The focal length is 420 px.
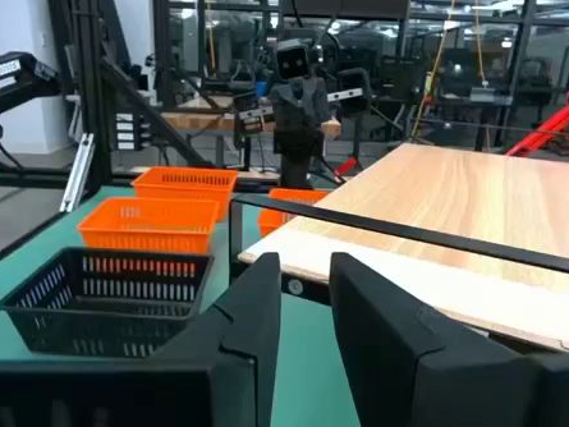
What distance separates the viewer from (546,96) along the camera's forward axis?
439.9 cm

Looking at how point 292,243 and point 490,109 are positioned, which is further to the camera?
point 490,109

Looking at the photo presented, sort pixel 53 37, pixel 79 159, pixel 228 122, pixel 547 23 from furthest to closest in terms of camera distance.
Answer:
1. pixel 547 23
2. pixel 53 37
3. pixel 228 122
4. pixel 79 159

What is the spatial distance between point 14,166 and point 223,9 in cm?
378.4

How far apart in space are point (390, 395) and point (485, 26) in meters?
5.028

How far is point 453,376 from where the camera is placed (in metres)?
0.052

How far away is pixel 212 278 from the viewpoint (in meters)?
0.481

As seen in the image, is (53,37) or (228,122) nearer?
(228,122)

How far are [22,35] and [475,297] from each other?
13.580ft

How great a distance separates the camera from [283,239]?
8.77 inches

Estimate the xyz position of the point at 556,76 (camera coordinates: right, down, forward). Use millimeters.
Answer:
(2836, -1434, 4315)

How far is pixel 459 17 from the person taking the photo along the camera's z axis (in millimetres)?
4212

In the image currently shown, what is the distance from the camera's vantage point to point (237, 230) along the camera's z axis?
204 millimetres

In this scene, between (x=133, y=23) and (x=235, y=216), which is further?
(x=133, y=23)

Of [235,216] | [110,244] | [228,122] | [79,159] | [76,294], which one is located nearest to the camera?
[235,216]

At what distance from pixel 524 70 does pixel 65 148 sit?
184.90 inches

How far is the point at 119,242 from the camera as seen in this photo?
460mm

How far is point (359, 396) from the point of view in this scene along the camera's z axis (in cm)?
8.4

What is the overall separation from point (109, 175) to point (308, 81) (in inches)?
16.82

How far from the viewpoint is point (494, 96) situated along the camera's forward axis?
436.2cm

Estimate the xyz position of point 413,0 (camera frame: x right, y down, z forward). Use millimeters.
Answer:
(1317, -2177, 4195)

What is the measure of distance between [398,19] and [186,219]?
4.318 m

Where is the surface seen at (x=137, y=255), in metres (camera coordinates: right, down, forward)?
(-0.146, 0.041, 0.409)
